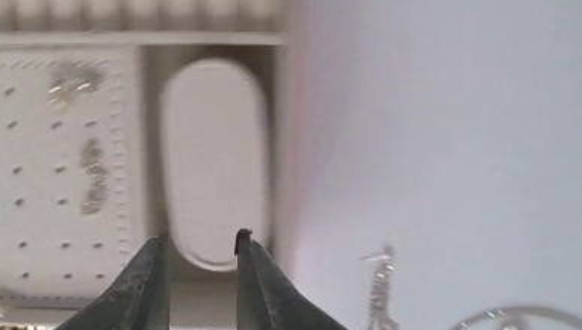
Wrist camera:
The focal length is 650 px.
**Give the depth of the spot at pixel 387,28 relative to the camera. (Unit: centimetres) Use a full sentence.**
Looking through the camera, the spot at pixel 387,28 is about 29.3 cm away.

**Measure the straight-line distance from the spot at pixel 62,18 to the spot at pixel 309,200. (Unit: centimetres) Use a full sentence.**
A string stretched from the spot at pixel 62,18 to the spot at pixel 309,200 would measure 14.1 cm.

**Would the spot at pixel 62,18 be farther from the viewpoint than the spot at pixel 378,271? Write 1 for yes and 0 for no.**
0

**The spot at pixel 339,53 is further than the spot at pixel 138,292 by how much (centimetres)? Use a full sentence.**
The extra depth of the spot at pixel 339,53 over the spot at pixel 138,292 is 19.0 cm.

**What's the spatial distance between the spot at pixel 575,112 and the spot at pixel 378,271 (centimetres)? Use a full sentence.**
The distance from the spot at pixel 575,112 to the spot at pixel 378,271 is 11.2 cm.

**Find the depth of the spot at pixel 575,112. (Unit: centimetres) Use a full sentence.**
From the lens, the spot at pixel 575,112 is about 30.3 cm away.

